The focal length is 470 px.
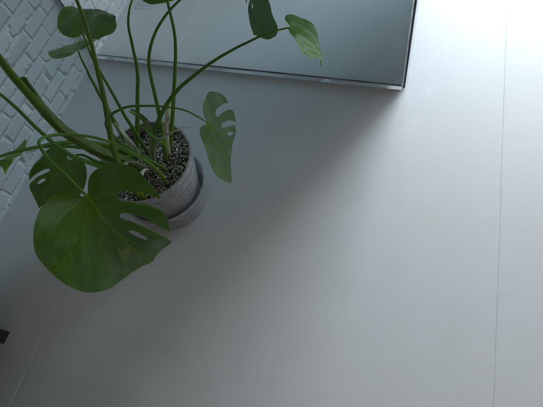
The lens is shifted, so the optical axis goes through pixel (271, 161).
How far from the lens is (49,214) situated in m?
0.80

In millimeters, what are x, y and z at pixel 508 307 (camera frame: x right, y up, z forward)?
(693, -426, 1368)

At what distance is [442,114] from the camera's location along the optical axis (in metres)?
1.74

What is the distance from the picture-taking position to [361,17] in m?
1.57

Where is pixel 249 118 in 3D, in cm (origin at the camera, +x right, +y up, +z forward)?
(-9, 17, 187)

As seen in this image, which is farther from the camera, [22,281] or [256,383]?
[22,281]

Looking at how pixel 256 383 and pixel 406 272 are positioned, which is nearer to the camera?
pixel 256 383

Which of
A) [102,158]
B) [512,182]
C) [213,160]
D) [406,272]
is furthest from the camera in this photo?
[512,182]

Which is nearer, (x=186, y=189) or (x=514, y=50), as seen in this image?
(x=186, y=189)

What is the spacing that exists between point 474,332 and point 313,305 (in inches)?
18.5

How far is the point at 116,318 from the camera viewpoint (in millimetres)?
1534

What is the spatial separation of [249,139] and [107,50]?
0.83m

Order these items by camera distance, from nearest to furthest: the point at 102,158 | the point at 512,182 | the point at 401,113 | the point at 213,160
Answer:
the point at 213,160
the point at 102,158
the point at 512,182
the point at 401,113

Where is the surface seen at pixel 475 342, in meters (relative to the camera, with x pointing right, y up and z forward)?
(0.58, -0.52, 1.34)

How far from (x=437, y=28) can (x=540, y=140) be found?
2.07ft

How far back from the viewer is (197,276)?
1564mm

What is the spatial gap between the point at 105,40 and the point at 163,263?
1.05 m

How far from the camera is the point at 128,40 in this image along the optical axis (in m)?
2.01

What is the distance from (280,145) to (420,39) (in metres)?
0.75

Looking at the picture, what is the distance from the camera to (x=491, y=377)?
1286mm

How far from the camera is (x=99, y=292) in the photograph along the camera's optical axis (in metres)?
1.59

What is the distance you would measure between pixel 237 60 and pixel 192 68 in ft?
0.78

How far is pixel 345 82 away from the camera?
1.87 metres
